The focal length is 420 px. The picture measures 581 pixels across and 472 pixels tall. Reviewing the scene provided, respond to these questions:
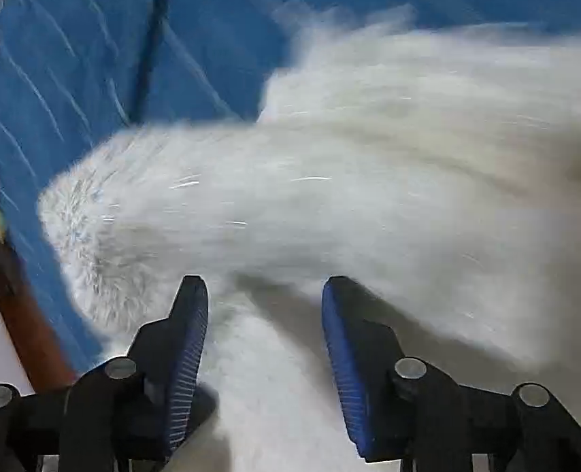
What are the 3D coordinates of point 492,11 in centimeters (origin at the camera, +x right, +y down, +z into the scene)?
(5.9, -6.2, 9.8)

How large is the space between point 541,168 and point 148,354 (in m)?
0.105

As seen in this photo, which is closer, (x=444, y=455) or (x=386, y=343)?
(x=444, y=455)

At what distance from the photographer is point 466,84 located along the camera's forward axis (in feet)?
0.342

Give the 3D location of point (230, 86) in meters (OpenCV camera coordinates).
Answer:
(-0.022, -0.055, 0.148)

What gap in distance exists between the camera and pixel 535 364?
0.099 meters

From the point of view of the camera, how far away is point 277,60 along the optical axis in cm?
13.6

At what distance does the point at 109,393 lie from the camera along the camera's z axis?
0.221ft

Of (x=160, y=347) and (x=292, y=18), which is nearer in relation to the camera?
(x=160, y=347)

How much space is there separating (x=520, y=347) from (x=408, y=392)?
5.3 cm

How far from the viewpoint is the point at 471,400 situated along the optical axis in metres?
0.070

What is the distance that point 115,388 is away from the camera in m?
0.069

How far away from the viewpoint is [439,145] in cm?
11.0

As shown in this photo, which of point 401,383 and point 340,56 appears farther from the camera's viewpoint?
point 340,56

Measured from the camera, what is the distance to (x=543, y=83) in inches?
3.68

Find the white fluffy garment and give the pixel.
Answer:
(437, 196)

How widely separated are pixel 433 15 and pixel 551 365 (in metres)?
0.106
